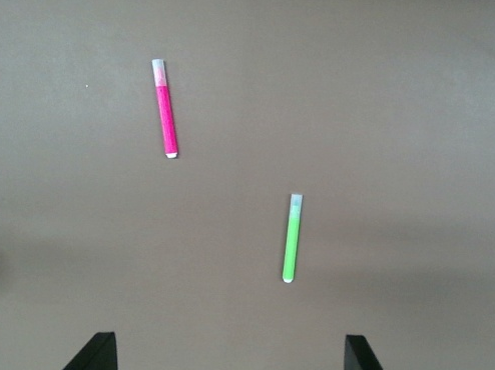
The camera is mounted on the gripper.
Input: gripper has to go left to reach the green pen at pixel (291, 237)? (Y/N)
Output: N.
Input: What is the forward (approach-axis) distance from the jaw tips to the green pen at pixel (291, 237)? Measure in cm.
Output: 40.2 centimetres.
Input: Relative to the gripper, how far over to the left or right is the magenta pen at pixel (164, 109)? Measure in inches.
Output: 4.7 inches left.
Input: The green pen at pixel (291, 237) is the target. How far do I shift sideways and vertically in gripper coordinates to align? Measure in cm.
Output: 5.8 centimetres right, 3.7 centimetres down.
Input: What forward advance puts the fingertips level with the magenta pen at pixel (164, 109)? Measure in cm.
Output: 39.1 centimetres.
